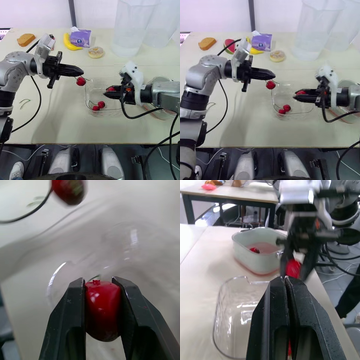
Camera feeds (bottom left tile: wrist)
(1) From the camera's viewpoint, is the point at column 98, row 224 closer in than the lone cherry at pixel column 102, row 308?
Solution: Nope
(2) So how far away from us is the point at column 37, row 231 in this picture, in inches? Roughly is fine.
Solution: About 13 inches
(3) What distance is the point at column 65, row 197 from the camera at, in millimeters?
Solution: About 112 millimeters
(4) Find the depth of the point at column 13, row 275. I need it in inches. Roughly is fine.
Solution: About 11 inches
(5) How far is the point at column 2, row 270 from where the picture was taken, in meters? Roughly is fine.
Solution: About 0.29 meters
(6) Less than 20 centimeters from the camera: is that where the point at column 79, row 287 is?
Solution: Yep
